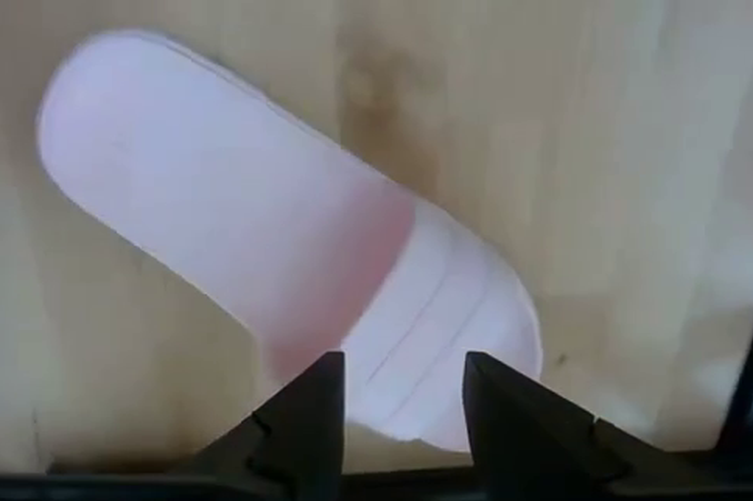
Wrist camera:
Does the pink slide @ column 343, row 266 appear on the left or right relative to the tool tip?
left
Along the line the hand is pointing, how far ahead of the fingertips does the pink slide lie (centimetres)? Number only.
9.5
